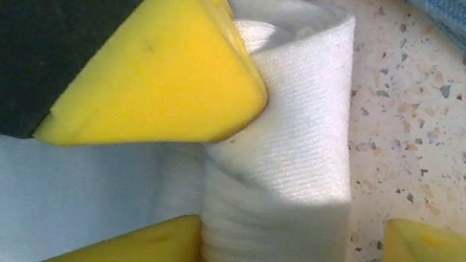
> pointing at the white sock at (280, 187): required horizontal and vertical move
0.003 m to the left / 0.017 m up
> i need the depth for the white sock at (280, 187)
0.084 m
